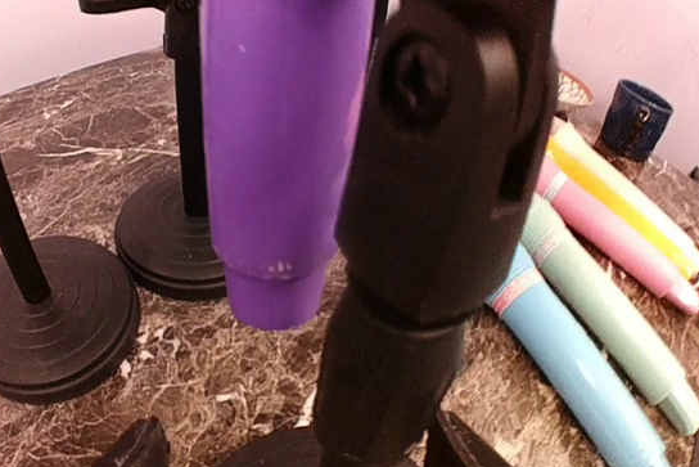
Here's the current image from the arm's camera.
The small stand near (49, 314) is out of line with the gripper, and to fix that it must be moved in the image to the right.
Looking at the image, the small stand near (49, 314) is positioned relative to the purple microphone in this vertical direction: down.
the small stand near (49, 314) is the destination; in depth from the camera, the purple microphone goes farther
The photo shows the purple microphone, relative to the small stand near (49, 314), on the right.
